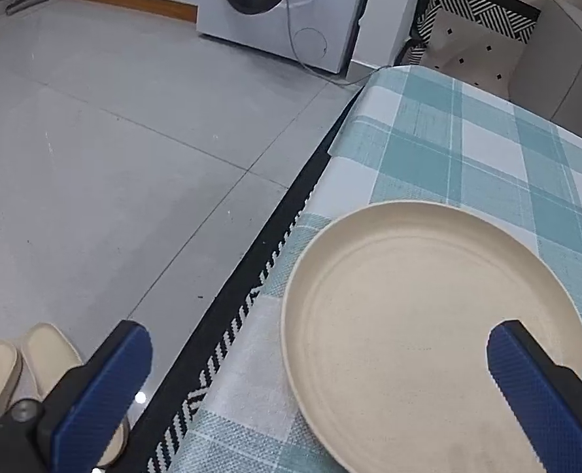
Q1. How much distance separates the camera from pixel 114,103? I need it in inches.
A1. 42.3 inches

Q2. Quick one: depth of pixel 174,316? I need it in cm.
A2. 70.2 centimeters

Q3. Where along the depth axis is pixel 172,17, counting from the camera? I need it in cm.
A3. 152.8 centimeters

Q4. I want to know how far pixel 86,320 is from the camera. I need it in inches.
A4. 25.9 inches

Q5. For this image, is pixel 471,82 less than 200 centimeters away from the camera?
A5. yep

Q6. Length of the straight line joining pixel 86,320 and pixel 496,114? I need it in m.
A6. 0.735 meters

